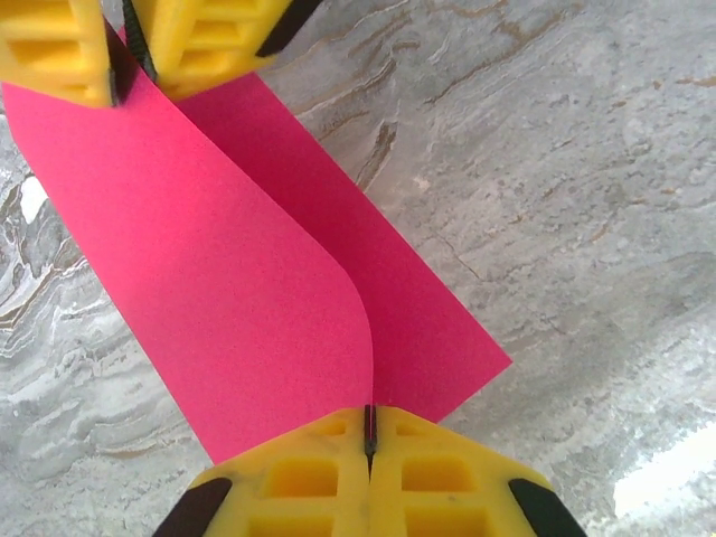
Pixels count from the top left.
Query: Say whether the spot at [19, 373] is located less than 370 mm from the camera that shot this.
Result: yes
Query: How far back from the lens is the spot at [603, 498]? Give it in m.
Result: 0.110
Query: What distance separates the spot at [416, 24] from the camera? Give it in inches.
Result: 5.3
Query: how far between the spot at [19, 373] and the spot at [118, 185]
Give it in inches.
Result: 4.4
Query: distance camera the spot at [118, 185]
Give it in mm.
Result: 123
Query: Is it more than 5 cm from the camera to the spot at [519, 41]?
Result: yes
